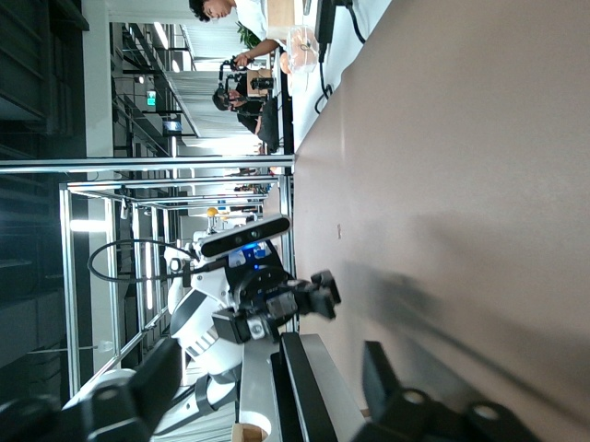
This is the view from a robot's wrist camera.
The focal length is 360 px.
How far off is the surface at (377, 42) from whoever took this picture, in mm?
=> 480 millimetres
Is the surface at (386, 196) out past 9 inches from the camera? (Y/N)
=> Y
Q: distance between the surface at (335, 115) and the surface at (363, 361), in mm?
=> 636 millimetres
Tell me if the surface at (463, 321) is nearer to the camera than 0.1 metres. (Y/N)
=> N
